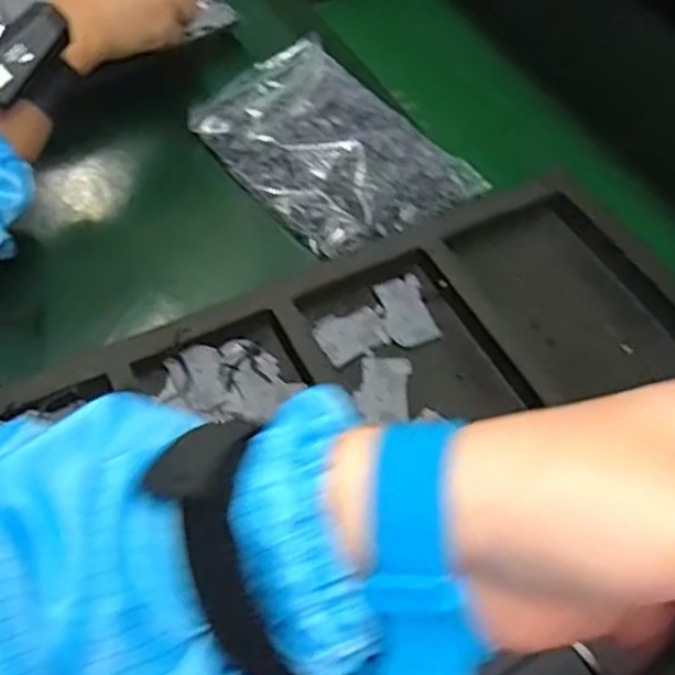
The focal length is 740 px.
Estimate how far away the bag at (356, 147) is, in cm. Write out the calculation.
Opposite edges: (188, 115), (489, 189)
Real size ~ 25.0 cm
Size in pixels = sqrt((489 - 188)**2 + (189 - 115)**2) = 310 px
Depth = focal length * real size / size in pixels = 740 * 25.0 / 310 = 59.7 cm
